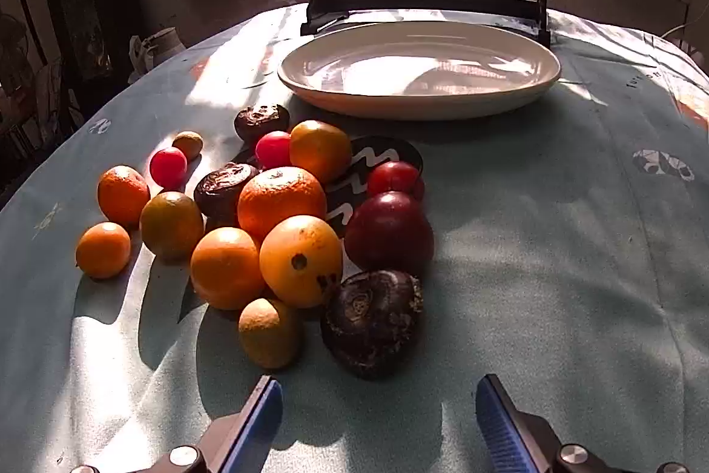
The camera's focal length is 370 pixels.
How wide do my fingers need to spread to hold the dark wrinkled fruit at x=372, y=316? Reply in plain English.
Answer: A gripper closing on the dark wrinkled fruit at x=372, y=316 needs an opening of about 36 mm.
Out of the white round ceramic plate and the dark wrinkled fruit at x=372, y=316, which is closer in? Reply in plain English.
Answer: Out of the white round ceramic plate and the dark wrinkled fruit at x=372, y=316, closest to the camera is the dark wrinkled fruit.
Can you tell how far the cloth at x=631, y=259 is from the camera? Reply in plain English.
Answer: The cloth at x=631, y=259 lies at roughly 164 mm from the camera.
